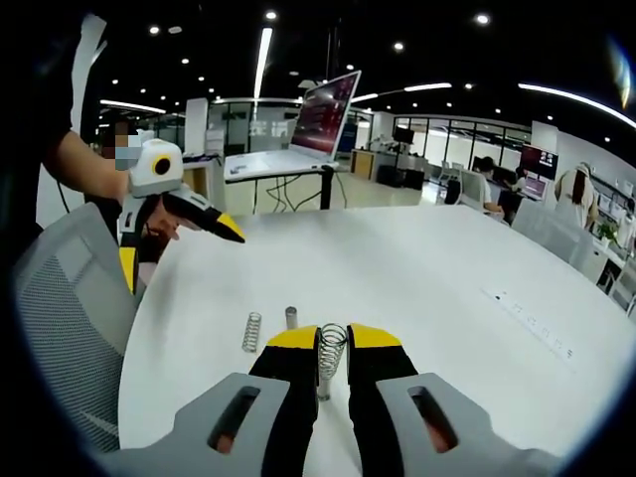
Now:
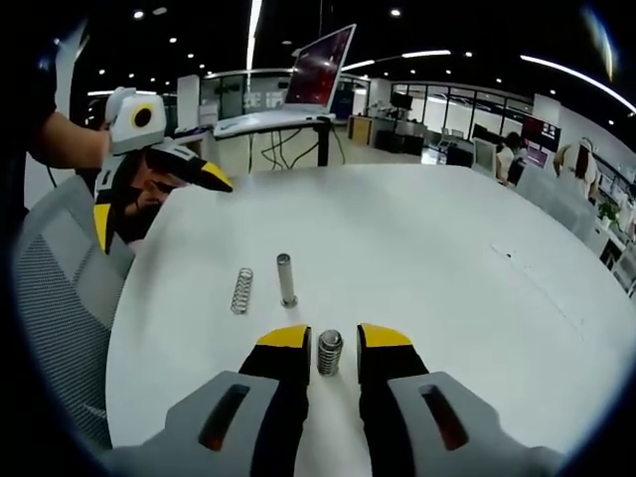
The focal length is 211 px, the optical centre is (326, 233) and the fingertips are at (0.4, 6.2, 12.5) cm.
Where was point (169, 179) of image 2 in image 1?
[184, 222]
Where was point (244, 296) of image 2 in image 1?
[253, 337]
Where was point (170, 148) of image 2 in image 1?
[186, 195]
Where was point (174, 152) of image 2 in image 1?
[190, 200]
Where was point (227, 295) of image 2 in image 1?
[237, 336]
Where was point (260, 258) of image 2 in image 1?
[267, 303]
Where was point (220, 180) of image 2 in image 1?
[234, 232]
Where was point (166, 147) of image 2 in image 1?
[183, 194]
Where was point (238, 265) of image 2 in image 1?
[248, 309]
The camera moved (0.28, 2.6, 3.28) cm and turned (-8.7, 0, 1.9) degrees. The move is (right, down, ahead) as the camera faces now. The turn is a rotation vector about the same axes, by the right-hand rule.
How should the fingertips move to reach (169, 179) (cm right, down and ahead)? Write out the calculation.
In image 1: (184, 222)
Lens distortion: too large to triangulate
Depth ≈ 20.6 cm
Right of the camera ≈ -19.8 cm
Down from the camera ≈ -6.9 cm
Offset = (right, down, depth) - fingertips = (-19.8, -6.9, 20.6) - (0.4, 6.2, 12.5) = (-20.2, -13.1, 8.1) cm
Would the fingertips close on that exact spot? no
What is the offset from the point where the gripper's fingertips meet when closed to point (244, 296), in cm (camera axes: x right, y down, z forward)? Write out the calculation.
In image 1: (253, 337)
Lens distortion: too large to triangulate
Depth ≈ 19.9 cm
Right of the camera ≈ -8.4 cm
Down from the camera ≈ 6.5 cm
Offset = (right, down, depth) - fingertips = (-8.4, 6.5, 19.9) - (0.4, 6.2, 12.5) = (-8.8, 0.3, 7.4) cm
Would the fingertips close on that exact spot? no
